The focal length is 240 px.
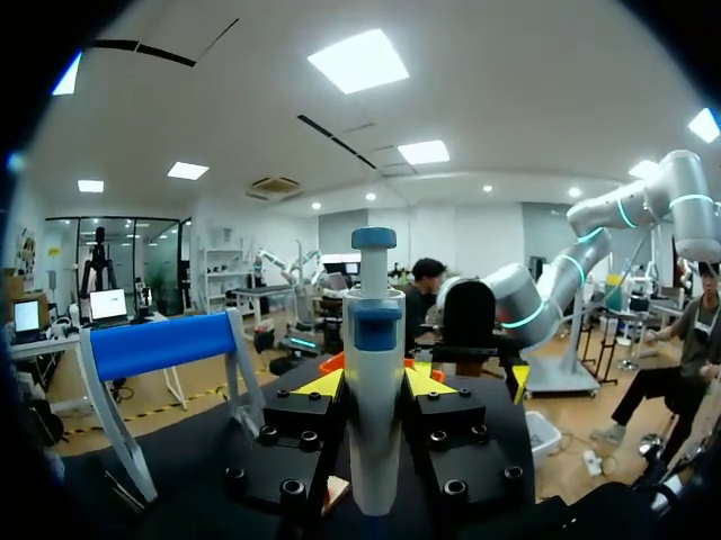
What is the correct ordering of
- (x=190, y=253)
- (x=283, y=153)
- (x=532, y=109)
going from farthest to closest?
(x=190, y=253)
(x=283, y=153)
(x=532, y=109)

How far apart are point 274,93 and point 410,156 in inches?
78.94

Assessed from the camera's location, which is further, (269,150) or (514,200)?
(514,200)

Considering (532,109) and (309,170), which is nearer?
(532,109)

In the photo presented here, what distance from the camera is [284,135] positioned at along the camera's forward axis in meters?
2.254

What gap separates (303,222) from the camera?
20.503 ft

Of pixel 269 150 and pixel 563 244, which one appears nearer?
pixel 269 150

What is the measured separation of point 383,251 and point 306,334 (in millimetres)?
2790

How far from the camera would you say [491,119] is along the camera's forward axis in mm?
1849

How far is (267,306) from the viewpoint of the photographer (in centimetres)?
513.9

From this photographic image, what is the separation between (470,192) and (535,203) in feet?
5.487

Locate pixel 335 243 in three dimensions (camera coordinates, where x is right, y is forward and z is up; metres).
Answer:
(-0.995, 6.354, 1.036)

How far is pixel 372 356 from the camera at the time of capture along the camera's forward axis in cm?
8.1

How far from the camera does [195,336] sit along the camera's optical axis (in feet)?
0.952

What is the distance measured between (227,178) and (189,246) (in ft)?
5.840

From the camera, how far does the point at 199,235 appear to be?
3715mm

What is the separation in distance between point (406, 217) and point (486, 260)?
210.0 cm

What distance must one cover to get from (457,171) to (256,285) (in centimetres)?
455.1

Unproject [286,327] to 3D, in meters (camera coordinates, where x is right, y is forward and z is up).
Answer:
(-1.241, 3.286, -0.671)

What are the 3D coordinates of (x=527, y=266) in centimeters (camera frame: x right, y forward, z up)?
(337.6, 440.3, 34.5)

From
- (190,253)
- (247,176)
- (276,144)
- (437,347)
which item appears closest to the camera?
(437,347)

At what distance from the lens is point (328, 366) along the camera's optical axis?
1.946 feet

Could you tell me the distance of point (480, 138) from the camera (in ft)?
7.579
